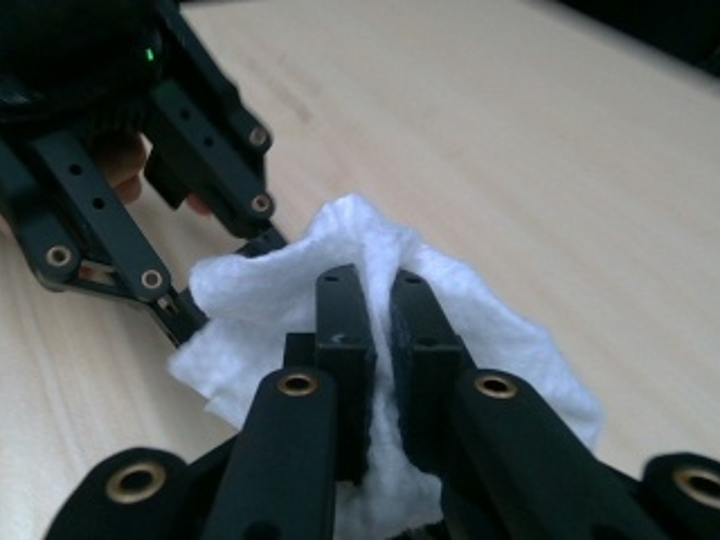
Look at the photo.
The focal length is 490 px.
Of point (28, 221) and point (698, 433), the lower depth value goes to point (28, 221).
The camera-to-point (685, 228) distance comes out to 29.0 centimeters.
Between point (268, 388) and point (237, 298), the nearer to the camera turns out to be point (268, 388).
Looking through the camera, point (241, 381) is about 10.0 centimeters away.
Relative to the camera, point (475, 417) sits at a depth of 6.3 centimeters.
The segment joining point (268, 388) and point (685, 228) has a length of 30.0 centimeters.
